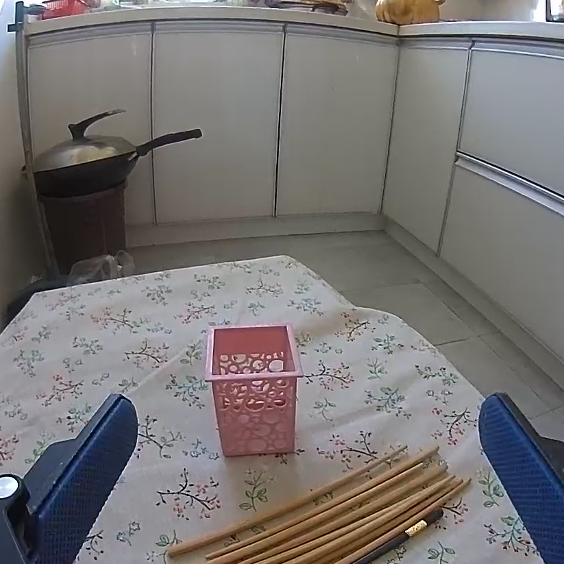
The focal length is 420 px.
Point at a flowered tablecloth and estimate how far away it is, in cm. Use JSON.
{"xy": [92, 356], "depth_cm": 46.8}
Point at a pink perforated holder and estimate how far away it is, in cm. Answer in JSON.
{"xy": [251, 398], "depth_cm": 34.1}
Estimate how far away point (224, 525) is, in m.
0.304
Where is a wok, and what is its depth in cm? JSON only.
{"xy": [92, 157], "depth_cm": 90.4}
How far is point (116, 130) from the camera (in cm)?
114.3
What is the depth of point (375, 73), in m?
1.311
